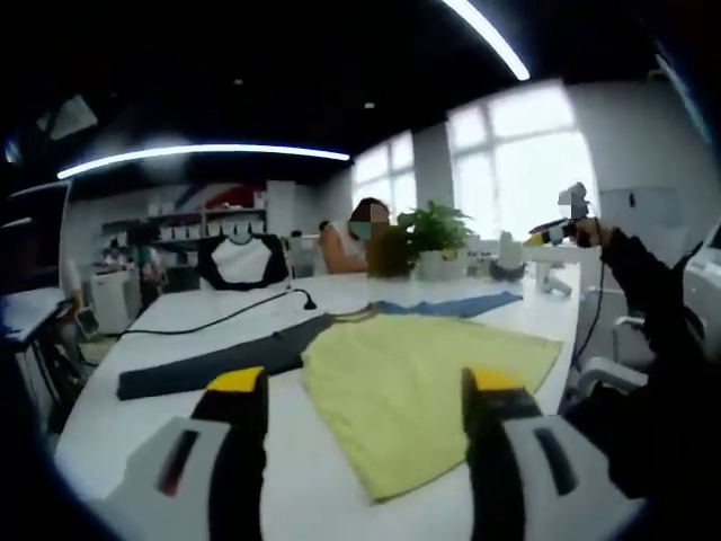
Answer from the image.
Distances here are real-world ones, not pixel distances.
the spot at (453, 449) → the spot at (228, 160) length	18.3 feet
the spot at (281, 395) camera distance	0.8 feet
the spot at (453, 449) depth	0.5 feet
